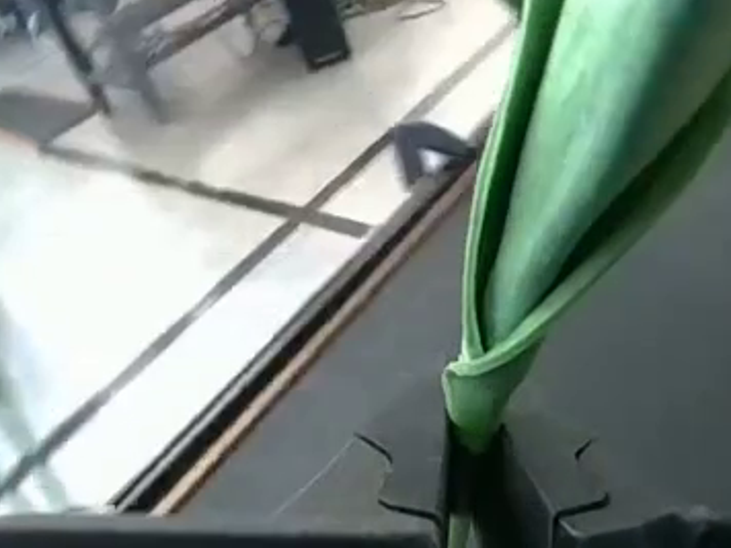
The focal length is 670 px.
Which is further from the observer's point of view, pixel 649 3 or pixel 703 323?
pixel 703 323

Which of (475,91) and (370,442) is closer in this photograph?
(370,442)

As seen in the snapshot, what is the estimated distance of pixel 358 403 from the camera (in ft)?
1.589

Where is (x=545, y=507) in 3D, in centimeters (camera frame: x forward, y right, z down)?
(6.0, 1.7, 2.2)

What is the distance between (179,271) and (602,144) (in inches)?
98.61

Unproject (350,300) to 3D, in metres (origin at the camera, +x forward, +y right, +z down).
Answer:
(0.581, -0.012, 0.023)

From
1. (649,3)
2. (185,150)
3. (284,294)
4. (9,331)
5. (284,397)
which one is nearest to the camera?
(649,3)

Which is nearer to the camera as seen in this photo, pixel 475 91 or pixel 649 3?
pixel 649 3

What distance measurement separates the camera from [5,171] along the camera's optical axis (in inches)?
150.46

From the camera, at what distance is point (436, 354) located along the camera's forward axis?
499 mm

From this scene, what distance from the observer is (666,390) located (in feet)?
1.346

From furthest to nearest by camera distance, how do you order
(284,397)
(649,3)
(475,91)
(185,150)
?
(185,150), (475,91), (284,397), (649,3)

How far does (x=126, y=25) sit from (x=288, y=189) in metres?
1.678

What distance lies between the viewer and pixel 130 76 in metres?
3.722

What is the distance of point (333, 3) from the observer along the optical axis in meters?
3.470

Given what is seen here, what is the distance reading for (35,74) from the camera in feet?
14.676

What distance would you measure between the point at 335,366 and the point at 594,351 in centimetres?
19.4

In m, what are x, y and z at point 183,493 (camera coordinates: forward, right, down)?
(0.468, -0.126, 0.153)

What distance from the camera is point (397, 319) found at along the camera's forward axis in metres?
0.541

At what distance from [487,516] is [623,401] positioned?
1.205 ft

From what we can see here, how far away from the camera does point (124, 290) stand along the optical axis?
2494 mm

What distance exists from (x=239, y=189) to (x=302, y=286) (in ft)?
2.745

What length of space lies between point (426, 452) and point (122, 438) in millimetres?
1979
